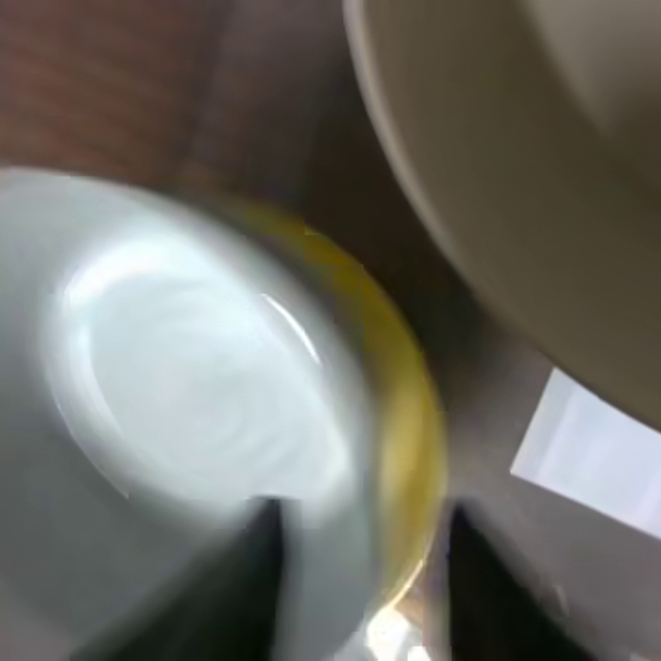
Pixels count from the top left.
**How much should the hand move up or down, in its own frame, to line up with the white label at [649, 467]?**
down by 4.0 cm

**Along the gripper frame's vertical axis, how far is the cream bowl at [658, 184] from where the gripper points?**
up by 3.9 cm

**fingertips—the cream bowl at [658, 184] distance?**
13.0 cm

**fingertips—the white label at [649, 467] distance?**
12.0 cm

